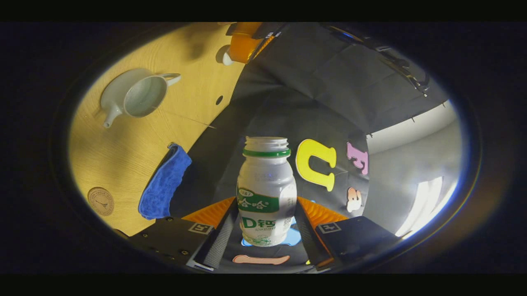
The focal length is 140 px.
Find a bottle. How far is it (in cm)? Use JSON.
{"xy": [266, 186], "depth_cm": 10.9}
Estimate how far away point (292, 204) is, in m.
0.124
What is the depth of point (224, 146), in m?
0.537
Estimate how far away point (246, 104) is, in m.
0.602
